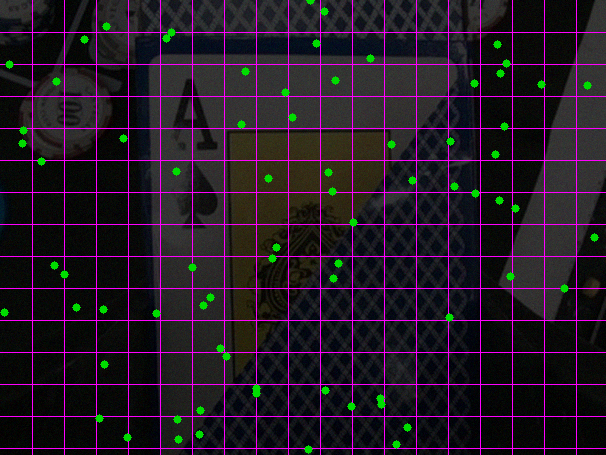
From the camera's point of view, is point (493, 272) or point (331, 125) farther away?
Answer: Point (493, 272).
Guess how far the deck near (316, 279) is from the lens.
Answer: 4.5 inches.
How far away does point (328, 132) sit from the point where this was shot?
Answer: 4.5 inches.
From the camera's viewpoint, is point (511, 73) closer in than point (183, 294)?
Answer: No.
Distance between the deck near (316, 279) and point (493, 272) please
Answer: 8.6 inches.
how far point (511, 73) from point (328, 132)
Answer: 9.1 inches.
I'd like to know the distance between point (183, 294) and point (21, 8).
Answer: 9.3 inches.
